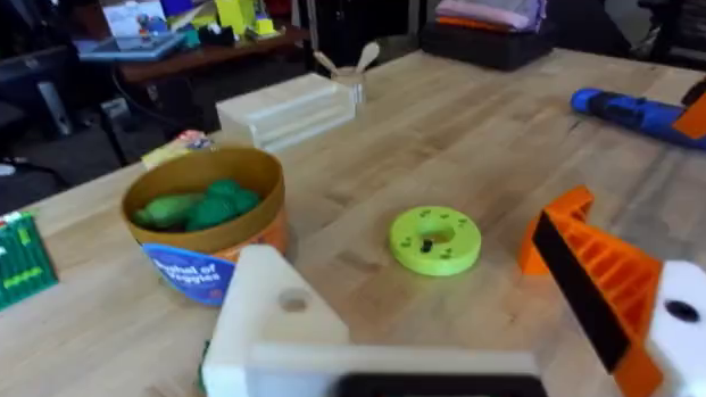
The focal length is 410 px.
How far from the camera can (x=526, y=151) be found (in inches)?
22.48

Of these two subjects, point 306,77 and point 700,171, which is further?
point 306,77

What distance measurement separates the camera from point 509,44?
2.561 ft

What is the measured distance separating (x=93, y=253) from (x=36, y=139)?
302.1 centimetres

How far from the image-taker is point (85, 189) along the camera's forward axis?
1.828ft

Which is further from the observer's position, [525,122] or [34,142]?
[34,142]

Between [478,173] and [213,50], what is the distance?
4.038ft

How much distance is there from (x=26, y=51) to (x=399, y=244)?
339.9 centimetres

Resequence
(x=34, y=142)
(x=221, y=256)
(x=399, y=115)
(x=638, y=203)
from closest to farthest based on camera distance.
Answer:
(x=221, y=256), (x=638, y=203), (x=399, y=115), (x=34, y=142)

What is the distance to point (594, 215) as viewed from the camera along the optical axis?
45.5cm

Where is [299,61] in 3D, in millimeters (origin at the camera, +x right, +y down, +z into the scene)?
(-447, -1139, 3461)

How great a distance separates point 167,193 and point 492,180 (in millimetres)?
376

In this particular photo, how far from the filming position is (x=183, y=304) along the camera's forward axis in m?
0.384

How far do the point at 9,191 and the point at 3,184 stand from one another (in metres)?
0.120

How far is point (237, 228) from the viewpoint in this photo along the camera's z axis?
0.321 meters

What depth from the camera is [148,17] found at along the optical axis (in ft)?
5.244

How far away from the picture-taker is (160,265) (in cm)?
34.3

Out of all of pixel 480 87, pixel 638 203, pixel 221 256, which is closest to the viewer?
pixel 221 256

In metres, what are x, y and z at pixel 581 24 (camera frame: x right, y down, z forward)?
(0.791, -0.602, 1.453)

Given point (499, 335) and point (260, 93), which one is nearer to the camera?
point (499, 335)

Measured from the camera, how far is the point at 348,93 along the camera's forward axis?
662mm

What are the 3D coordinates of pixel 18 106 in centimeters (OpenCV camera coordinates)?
(-207.9, -57.3, 254.2)

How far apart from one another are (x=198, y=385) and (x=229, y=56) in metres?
1.354
